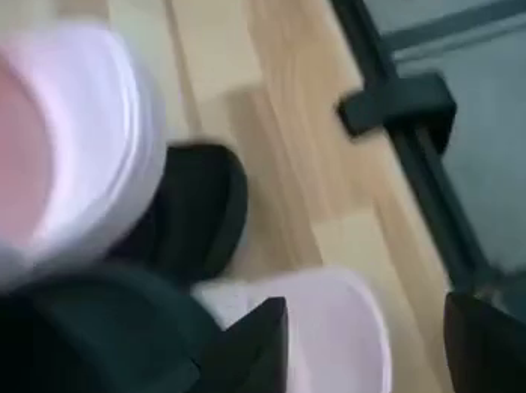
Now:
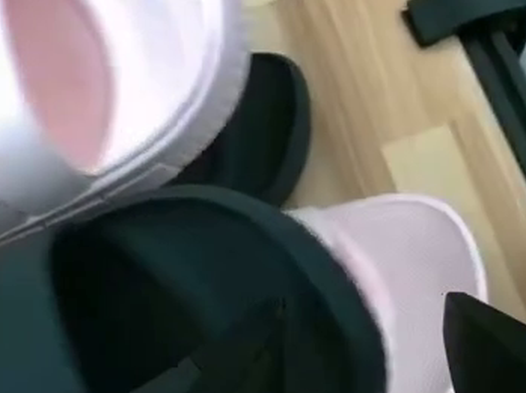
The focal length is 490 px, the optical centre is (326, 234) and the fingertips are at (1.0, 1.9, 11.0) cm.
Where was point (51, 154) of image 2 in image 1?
out of view
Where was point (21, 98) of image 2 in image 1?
out of view
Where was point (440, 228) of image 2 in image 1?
[359, 305]
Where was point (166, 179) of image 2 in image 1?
[100, 250]
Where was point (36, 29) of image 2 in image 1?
out of view
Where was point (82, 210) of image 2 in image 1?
[14, 278]
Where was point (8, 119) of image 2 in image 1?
out of view
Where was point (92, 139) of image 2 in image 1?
[32, 214]
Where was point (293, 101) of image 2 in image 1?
[228, 180]
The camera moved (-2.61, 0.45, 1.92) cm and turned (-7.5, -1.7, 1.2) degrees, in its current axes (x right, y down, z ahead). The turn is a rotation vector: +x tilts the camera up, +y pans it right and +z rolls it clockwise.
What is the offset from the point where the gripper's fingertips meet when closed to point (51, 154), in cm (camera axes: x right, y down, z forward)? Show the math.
Match in image 1: out of view, so can't triangulate
Depth by eye ≈ 12.6 cm
Right of the camera = (x - centre x) * depth / focal length = (51 - 326) * 12.6 / 490 = -7.1 cm
Down from the camera = (y - centre y) * depth / focal length = (154 - 234) * 12.6 / 490 = -2.1 cm
From the fingertips = (right, down, depth) - fingertips = (-7.1, -2.1, 12.6) - (1.0, 1.9, 11.0) = (-8.1, -4.0, 1.6) cm
If I closed now, would that point be between the fingertips? no
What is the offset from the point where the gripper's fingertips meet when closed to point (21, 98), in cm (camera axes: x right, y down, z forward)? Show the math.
Match in image 1: out of view, so can't triangulate
Depth by eye ≈ 12.2 cm
Right of the camera = (x - centre x) * depth / focal length = (21 - 326) * 12.2 / 490 = -7.6 cm
Down from the camera = (y - centre y) * depth / focal length = (98 - 234) * 12.2 / 490 = -3.4 cm
From the fingertips = (right, down, depth) - fingertips = (-7.6, -3.4, 12.2) - (1.0, 1.9, 11.0) = (-8.6, -5.3, 1.2) cm
If I closed now, would that point be between the fingertips? no
